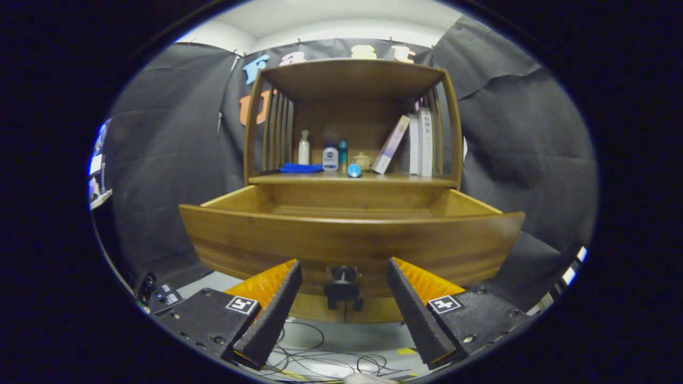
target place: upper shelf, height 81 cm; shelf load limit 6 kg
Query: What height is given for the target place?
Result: The height given is 81 cm.
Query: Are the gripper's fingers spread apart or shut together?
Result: The gripper is open, with its fingers spread apart.
Query: Need the farther of the countertop seen at (352, 180) and the small white bottle seen at (330, 157) from the camera. Answer in a sentence.
Result: Looking at the countertop seen at (352, 180) and the small white bottle seen at (330, 157), the one further back is the small white bottle.
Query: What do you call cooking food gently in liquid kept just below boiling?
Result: simmering
Query: What's the range from the camera to the white spray bottle seen at (303, 148)? Answer in a sentence.
Result: The z-distance from the camera to the white spray bottle seen at (303, 148) is 66.5 centimeters.
Query: If you stretched a string from the countertop seen at (352, 180) straight to the small white bottle seen at (330, 157), how long would it be? Answer in a sentence.
Result: In the real scene, the countertop seen at (352, 180) and the small white bottle seen at (330, 157) are separated by 31.3 centimeters, point to point.
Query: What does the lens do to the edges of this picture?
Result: fisheye distortion with black corners
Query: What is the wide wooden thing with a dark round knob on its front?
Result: a drawer
